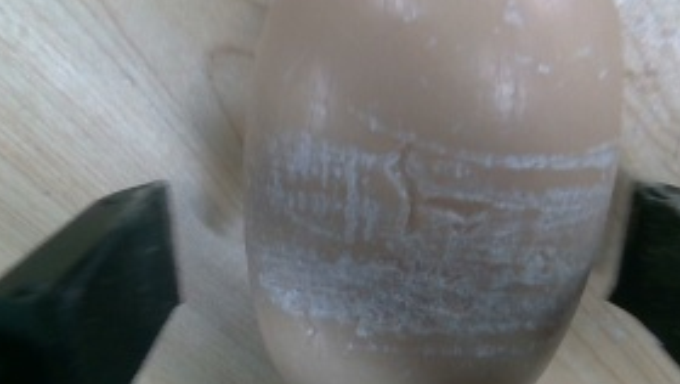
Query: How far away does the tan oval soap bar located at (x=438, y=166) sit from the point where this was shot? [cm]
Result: 6.9 cm or so.
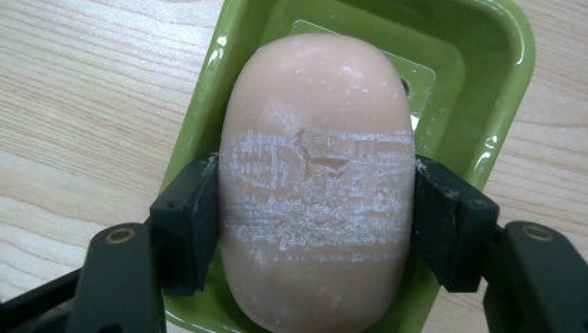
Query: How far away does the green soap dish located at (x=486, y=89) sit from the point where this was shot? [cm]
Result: 10.2 cm or so.
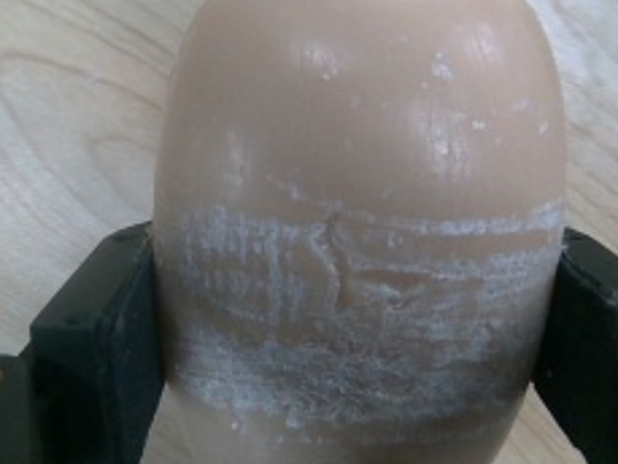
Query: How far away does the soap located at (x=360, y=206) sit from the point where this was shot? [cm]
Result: 6.7 cm or so.
